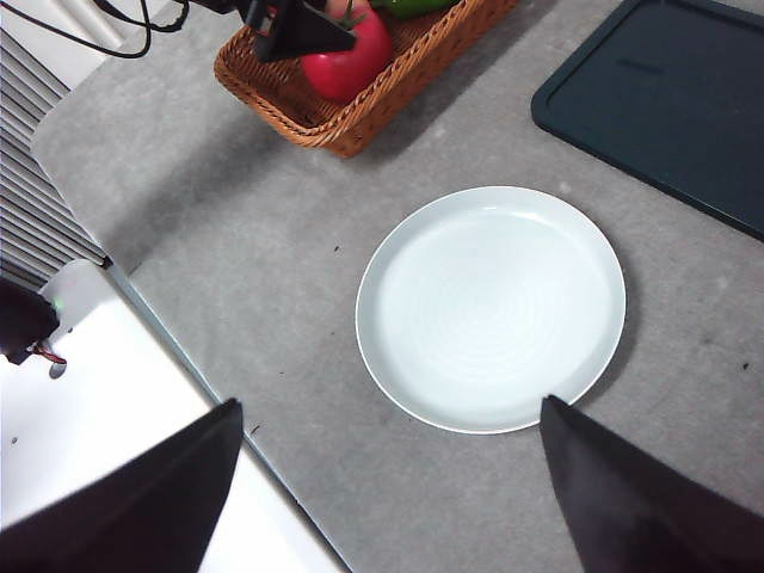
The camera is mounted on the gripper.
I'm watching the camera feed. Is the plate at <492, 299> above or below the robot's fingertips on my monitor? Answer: above
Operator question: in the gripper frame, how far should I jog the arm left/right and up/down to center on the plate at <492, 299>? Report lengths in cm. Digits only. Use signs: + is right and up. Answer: 7.2, -7.7
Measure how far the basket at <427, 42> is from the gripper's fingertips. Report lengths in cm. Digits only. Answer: 38.5
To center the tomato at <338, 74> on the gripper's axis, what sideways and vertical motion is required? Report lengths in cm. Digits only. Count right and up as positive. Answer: -4.7, 7.3
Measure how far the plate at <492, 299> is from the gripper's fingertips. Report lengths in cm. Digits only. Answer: 27.4
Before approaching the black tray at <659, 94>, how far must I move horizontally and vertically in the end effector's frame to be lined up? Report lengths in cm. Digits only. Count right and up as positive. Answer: 20.4, 5.8
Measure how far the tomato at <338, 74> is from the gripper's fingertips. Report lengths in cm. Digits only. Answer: 41.6
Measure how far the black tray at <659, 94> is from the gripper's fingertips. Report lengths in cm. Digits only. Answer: 39.3
